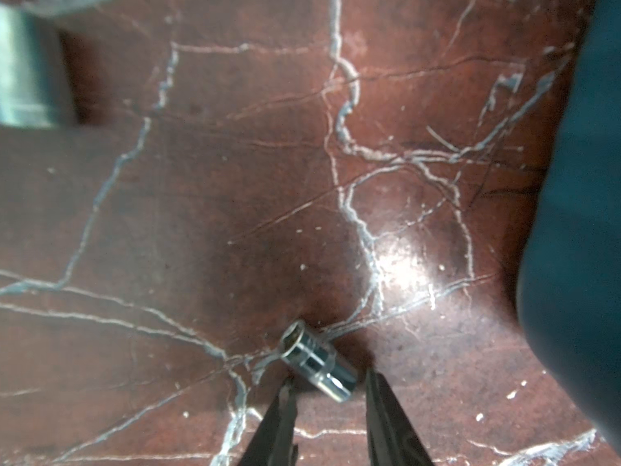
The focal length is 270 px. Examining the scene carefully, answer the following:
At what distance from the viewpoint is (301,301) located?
3.41 inches

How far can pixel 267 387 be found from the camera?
97 millimetres

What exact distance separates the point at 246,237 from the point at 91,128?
0.043 metres

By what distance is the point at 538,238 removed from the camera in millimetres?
69

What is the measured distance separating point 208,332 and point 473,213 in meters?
0.088

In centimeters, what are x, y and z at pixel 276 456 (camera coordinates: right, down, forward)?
(-0.7, 4.7, 6.3)

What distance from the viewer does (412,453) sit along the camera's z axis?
6.0cm

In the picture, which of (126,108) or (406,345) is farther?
(406,345)

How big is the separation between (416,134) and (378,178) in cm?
1.5

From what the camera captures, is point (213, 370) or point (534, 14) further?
point (213, 370)

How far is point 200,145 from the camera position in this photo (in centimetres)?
7.1

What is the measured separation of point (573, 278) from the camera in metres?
0.057

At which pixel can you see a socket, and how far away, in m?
(316,365), 0.086 m

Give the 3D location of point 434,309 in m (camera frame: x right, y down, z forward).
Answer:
(0.042, 0.024, 0.089)

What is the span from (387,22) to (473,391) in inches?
4.70

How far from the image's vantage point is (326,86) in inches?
2.65

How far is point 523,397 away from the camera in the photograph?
0.103 meters
